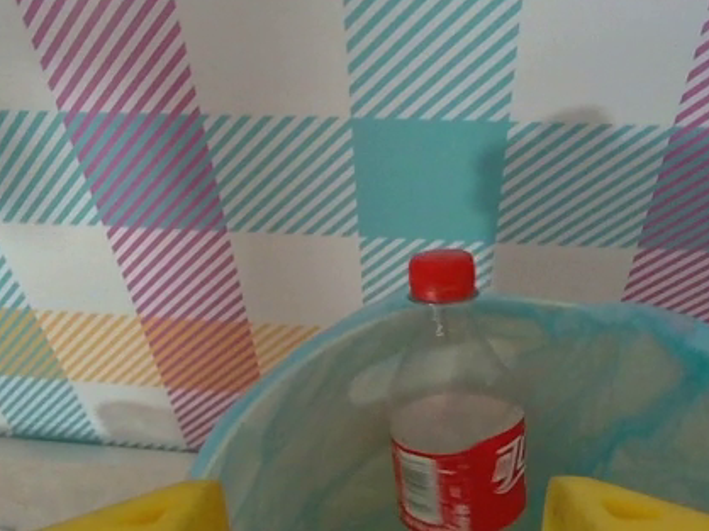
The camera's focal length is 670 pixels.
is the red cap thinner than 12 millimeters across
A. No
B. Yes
A.
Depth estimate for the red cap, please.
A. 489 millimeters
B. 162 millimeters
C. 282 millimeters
C.
